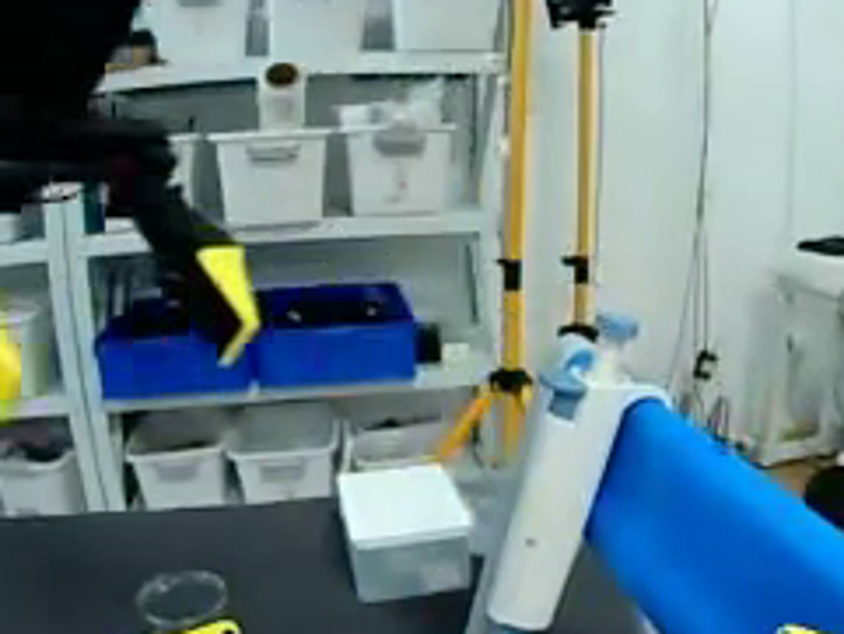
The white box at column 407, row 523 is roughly 0.10 metres across.
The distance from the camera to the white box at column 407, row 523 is 0.61 metres.
